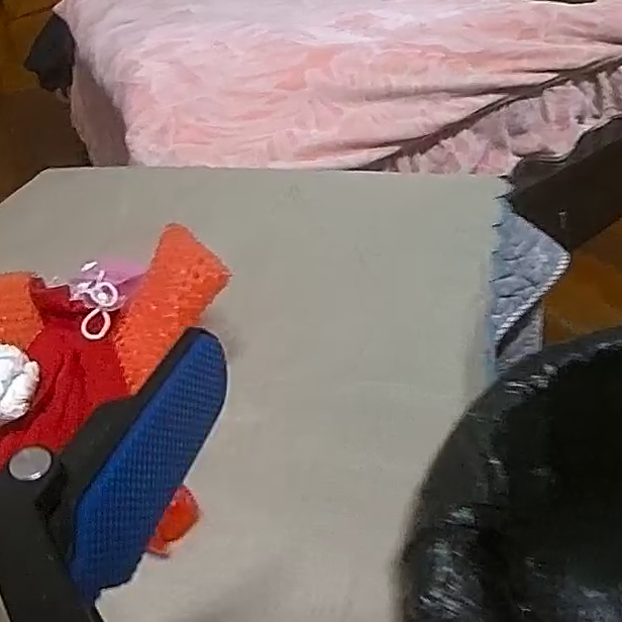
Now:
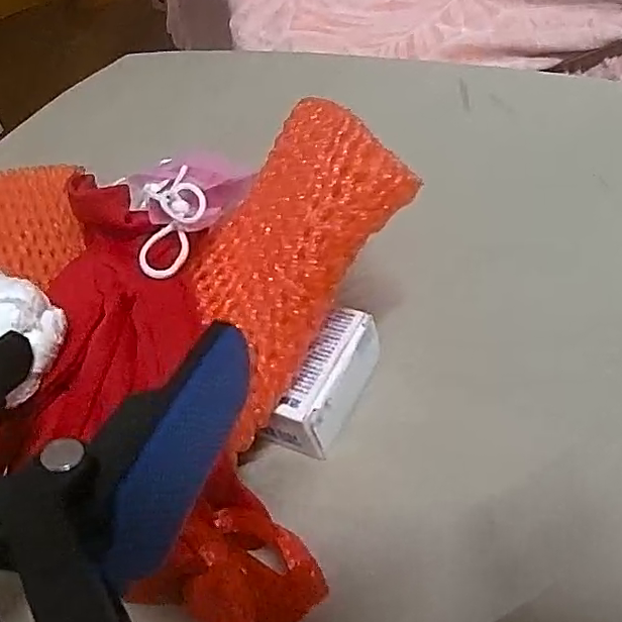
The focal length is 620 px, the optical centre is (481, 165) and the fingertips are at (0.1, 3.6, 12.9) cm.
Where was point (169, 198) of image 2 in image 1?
[95, 292]
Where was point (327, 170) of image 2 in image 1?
[180, 271]
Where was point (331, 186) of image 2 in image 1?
[182, 280]
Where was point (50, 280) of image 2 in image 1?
[28, 345]
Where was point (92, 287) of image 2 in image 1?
[53, 348]
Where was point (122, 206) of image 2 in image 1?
[66, 298]
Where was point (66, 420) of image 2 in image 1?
[42, 434]
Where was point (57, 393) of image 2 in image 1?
[38, 414]
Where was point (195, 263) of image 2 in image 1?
[114, 329]
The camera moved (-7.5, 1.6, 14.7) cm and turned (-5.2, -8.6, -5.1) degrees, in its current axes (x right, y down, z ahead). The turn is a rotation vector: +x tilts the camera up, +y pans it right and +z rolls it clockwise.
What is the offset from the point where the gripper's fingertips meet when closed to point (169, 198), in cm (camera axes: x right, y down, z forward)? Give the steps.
In image 1: (95, 292)
Lens distortion: too large to triangulate
Depth by eye ≈ 21.5 cm
Right of the camera ≈ -11.9 cm
Down from the camera ≈ 1.3 cm
From the fingertips = (right, down, depth) - fingertips = (-11.9, 1.3, 21.5) - (0.1, 3.6, 12.9) = (-12.0, -2.3, 8.6) cm
Would the fingertips close on that exact spot? no
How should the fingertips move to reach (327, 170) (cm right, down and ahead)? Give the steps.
In image 1: (180, 271)
Lens distortion: too large to triangulate
Depth by eye ≈ 20.4 cm
Right of the camera = (x - centre x) * depth / focal length = (327 - 481) * 20.4 / 620 = -5.1 cm
Down from the camera = (y - centre y) * depth / focal length = (170 - 165) * 20.4 / 620 = 0.2 cm
From the fingertips = (right, down, depth) - fingertips = (-5.1, 0.2, 20.4) - (0.1, 3.6, 12.9) = (-5.2, -3.4, 7.5) cm
Would the fingertips close on that exact spot? no
